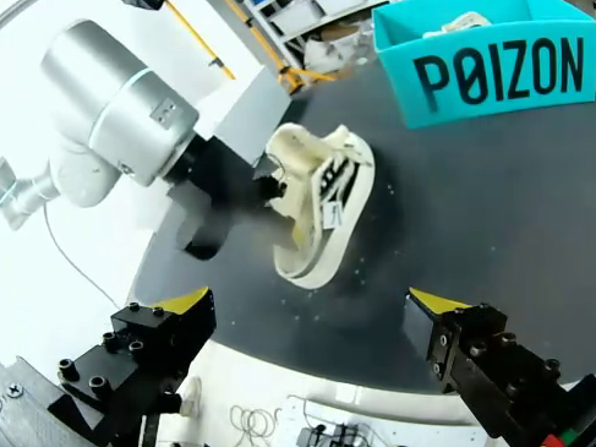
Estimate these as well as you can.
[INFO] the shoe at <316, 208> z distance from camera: 32 cm
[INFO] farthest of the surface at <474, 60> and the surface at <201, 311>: The surface at <474, 60>
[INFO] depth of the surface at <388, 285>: 29 cm
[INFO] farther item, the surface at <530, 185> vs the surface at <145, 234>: The surface at <145, 234>
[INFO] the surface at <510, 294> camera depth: 20 cm
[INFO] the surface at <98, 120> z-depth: 17 cm
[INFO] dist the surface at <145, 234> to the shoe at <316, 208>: 126 cm
